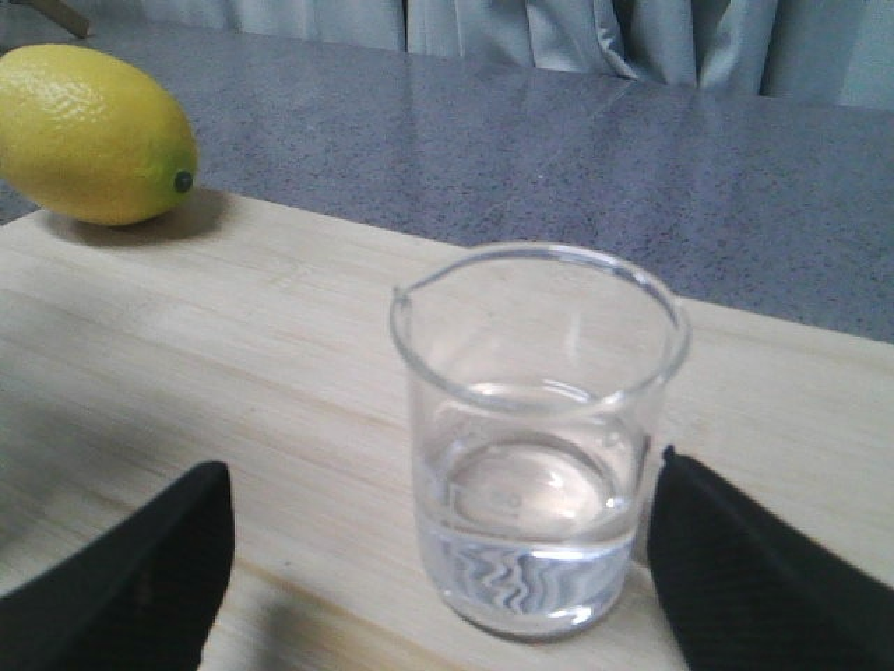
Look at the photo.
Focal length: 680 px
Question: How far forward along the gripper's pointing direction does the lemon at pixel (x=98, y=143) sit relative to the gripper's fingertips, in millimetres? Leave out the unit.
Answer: 150

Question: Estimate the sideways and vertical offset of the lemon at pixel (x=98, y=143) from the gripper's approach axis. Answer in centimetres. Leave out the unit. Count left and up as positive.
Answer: 12.2, 4.4

